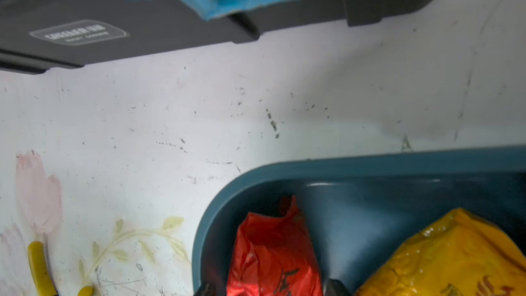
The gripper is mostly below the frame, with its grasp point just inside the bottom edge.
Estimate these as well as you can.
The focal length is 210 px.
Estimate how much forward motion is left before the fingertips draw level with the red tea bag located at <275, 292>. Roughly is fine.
8 mm
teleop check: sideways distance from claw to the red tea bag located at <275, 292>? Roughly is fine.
Right 3 mm
